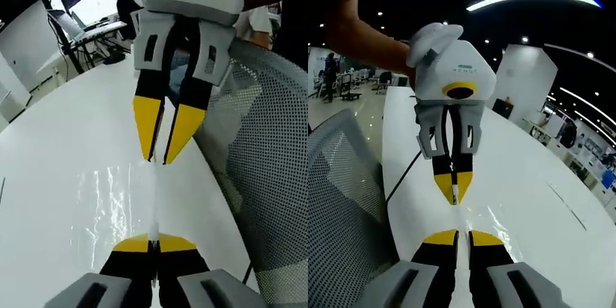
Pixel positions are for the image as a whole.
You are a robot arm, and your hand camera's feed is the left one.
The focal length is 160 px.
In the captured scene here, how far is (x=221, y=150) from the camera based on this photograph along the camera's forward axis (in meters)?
0.244

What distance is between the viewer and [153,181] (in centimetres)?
23.7

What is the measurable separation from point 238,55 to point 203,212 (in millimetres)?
222

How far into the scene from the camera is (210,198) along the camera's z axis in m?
0.202

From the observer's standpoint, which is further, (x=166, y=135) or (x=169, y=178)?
(x=166, y=135)

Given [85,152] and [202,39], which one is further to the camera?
[85,152]

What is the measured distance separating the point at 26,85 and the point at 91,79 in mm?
4638

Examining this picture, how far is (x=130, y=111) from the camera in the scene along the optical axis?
34.8 cm

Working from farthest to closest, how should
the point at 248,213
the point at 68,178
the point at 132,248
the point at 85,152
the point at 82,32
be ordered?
the point at 82,32 > the point at 85,152 > the point at 68,178 > the point at 248,213 > the point at 132,248

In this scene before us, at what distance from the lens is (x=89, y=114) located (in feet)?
1.278

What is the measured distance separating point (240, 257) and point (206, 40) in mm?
236

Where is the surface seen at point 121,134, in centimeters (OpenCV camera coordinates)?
(-6.4, -3.9, 31.1)

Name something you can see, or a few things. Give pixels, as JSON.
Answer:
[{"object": "clear plastic zip bag", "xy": [120, 205]}]

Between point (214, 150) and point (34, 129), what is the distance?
587 mm

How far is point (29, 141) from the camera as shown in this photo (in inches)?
16.60

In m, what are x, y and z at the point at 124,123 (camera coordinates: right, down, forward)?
(-0.062, -0.064, 0.328)

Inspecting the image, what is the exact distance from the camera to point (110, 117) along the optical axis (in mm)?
354

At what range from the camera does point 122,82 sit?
443 millimetres
